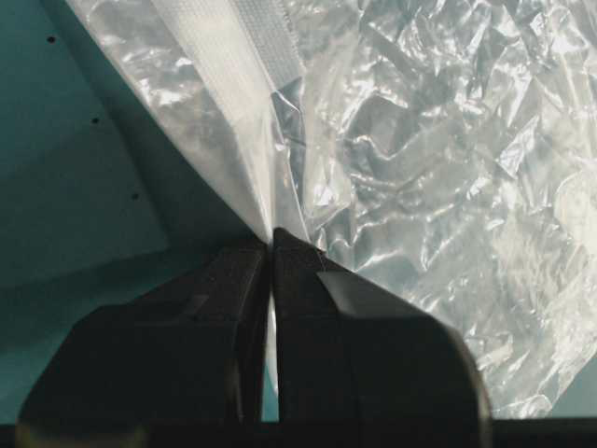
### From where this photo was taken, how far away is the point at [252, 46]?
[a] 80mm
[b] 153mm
b

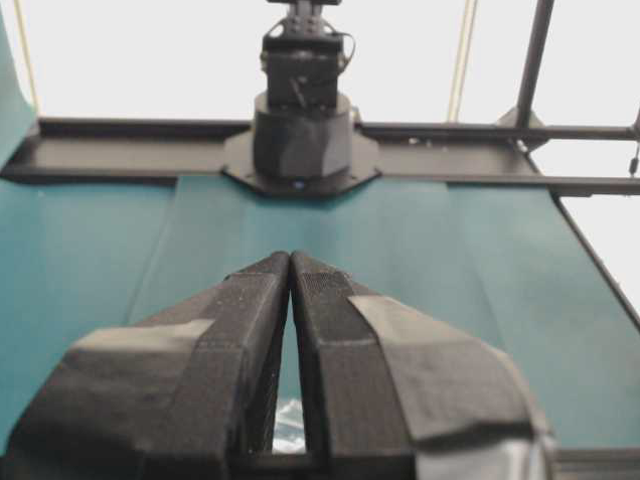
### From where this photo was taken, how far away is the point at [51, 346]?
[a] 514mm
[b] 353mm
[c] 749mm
a

